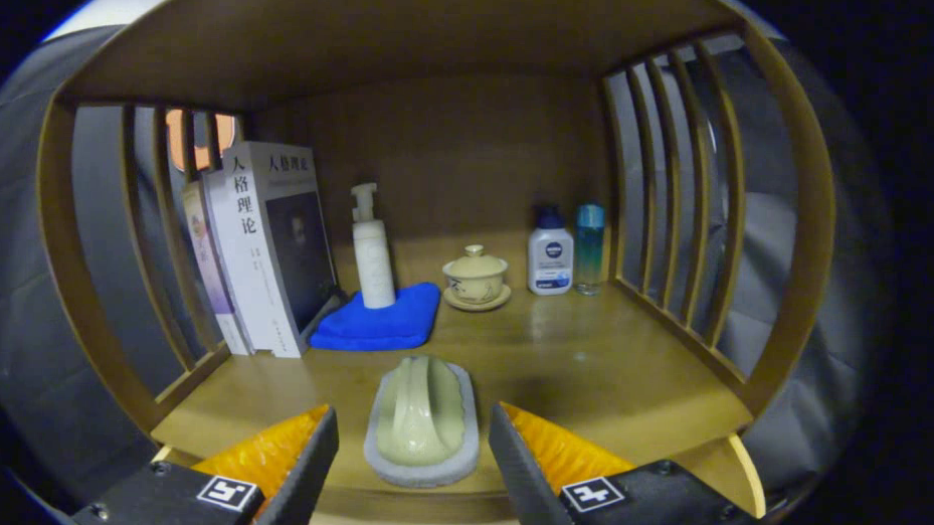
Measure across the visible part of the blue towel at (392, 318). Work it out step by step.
True span ≈ 14.2 cm
Opposite edges: (316, 329), (435, 312)
Apparent span = √((435 − 316)² + (329 − 312)²) = 120 px
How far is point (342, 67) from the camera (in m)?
0.279
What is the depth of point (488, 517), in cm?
13.5
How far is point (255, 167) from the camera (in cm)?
26.4
